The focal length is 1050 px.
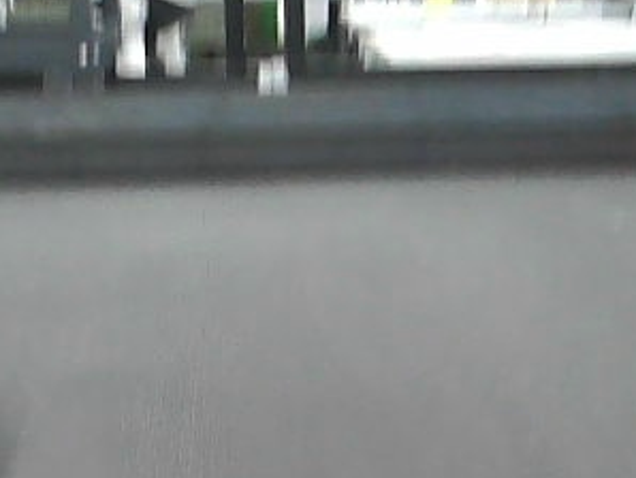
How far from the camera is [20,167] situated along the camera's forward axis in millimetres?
996

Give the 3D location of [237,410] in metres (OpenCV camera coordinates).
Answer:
(-0.041, 0.087, 0.521)

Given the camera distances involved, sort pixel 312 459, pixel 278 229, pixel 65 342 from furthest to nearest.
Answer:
1. pixel 278 229
2. pixel 65 342
3. pixel 312 459

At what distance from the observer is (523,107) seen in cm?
102.5

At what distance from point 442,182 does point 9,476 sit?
23.23 inches

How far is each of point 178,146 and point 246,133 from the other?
66 millimetres

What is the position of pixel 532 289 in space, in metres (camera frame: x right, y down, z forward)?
(0.141, 0.034, 0.695)

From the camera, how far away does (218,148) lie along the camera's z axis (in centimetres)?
99.0

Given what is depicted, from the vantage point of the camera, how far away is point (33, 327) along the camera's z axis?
64.5 cm

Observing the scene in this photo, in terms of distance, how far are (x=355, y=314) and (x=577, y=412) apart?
176 millimetres

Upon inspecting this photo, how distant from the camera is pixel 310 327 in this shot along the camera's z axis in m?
0.632

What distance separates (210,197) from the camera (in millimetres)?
940

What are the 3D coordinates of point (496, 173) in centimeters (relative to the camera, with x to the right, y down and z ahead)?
(16.7, -6.0, 100.2)

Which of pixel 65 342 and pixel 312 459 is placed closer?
pixel 312 459

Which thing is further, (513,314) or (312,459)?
(513,314)

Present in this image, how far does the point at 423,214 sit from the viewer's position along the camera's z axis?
0.868 m

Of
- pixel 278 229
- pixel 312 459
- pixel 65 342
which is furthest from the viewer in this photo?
pixel 278 229

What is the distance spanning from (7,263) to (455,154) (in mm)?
442

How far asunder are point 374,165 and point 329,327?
0.397 metres

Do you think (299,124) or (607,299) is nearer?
(607,299)

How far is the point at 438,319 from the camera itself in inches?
25.13

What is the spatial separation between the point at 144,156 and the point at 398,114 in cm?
24.4

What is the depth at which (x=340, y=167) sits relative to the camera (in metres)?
1.005
